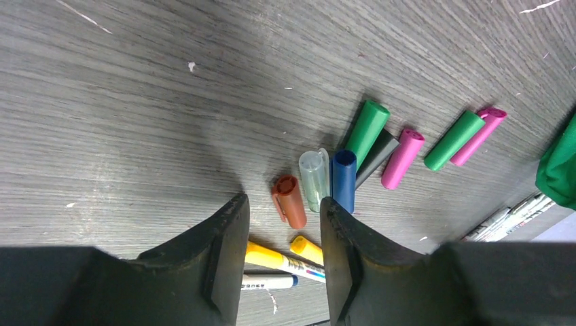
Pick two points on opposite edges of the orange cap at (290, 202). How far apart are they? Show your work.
Actual span: about 1.6 cm
Edge pixels: (275, 206), (302, 199)
Span in pixels = sqrt((302 - 275)^2 + (206 - 199)^2) = 28 px
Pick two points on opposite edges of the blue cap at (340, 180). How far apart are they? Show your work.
Actual span: about 1.2 cm
Edge pixels: (330, 180), (355, 181)
Span in pixels = sqrt((355 - 330)^2 + (181 - 180)^2) = 25 px
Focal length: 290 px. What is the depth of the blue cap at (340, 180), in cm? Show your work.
Distance = focal length * actual span / span in pixels = 290 * 1.2 / 25 = 13.9 cm
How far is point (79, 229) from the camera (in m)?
0.12
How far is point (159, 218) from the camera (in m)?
0.14
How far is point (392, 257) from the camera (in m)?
0.07
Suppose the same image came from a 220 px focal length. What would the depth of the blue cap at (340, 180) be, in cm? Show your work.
Distance = focal length * actual span / span in pixels = 220 * 1.2 / 25 = 10.6 cm
